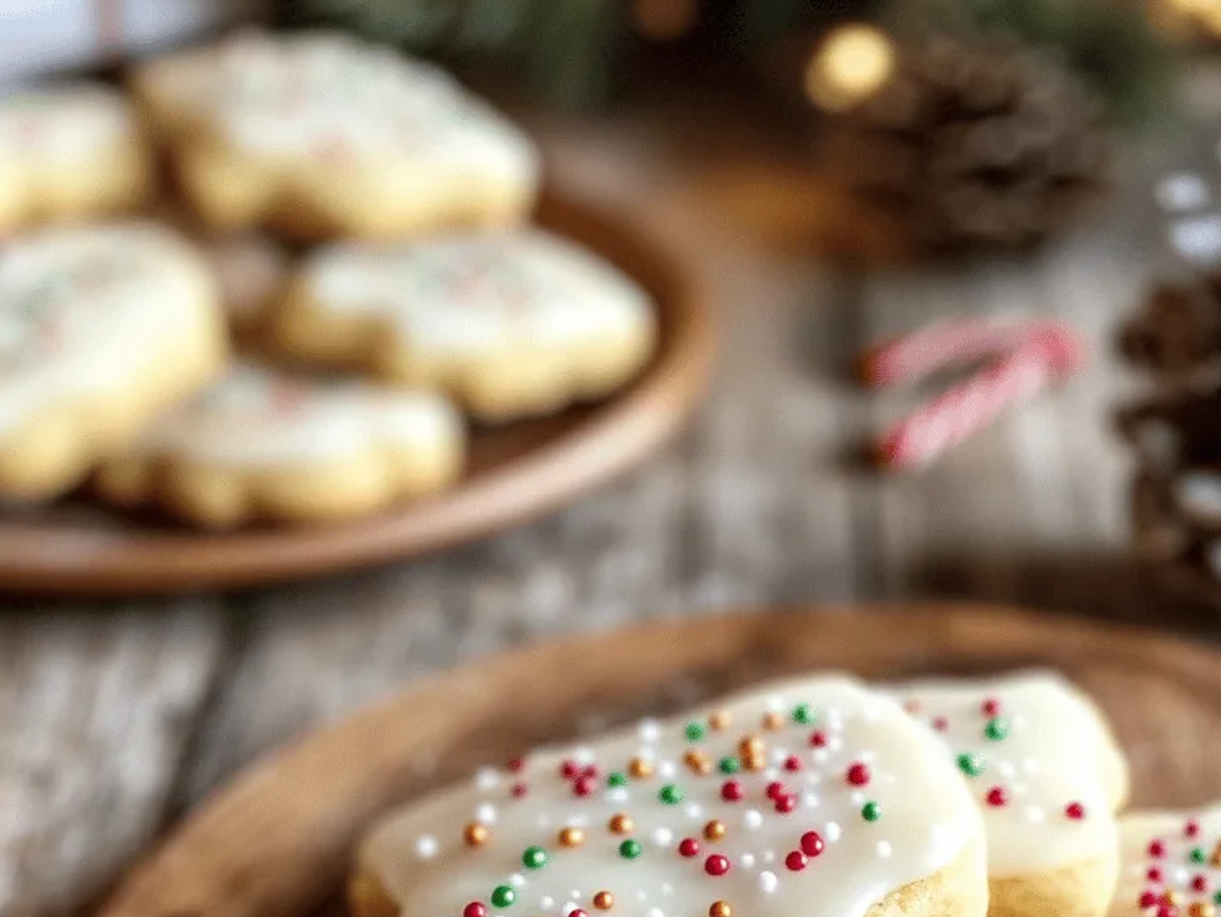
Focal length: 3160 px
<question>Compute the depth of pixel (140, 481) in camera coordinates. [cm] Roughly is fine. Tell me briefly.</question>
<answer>Estimated at 46cm.</answer>
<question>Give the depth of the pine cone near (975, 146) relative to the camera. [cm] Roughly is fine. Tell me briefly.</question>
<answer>That's 55cm.</answer>
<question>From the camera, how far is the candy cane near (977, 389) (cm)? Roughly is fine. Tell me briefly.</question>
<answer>The camera is 50cm from the candy cane near (977, 389).</answer>
